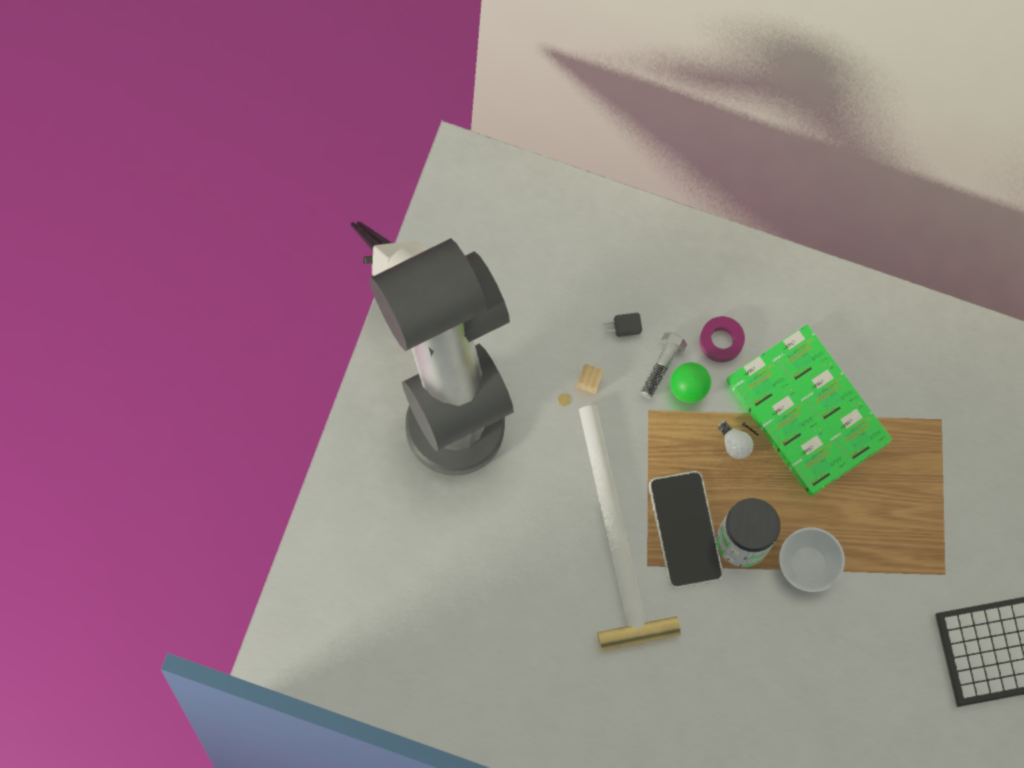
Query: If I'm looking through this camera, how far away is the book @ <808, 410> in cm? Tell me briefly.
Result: Looks like 365 cm.
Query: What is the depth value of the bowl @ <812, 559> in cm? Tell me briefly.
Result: 361 cm or so.
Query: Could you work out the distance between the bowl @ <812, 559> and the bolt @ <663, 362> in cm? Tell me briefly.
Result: Just about 34 cm.
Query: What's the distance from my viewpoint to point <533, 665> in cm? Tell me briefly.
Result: Maybe 356 cm.
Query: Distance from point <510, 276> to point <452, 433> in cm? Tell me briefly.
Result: 35 cm or so.
